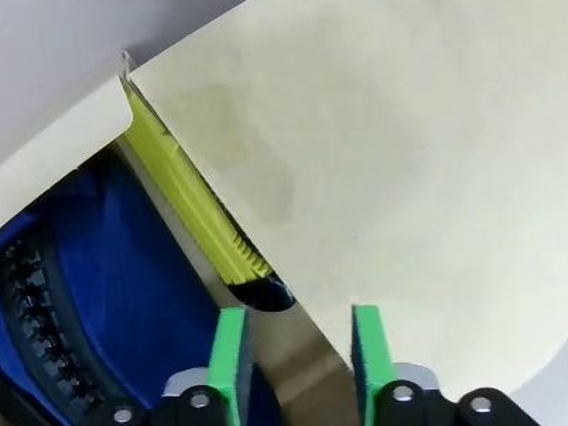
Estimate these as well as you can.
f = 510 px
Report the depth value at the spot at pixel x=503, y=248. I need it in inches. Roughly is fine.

about 8 inches

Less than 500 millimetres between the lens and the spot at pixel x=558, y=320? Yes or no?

yes

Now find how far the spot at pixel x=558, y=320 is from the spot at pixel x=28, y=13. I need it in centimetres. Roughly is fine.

about 30 centimetres

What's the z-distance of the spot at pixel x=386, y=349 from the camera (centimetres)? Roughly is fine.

about 12 centimetres

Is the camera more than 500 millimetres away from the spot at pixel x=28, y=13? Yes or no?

no

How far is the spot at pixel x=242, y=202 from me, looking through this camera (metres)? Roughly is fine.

about 0.17 metres

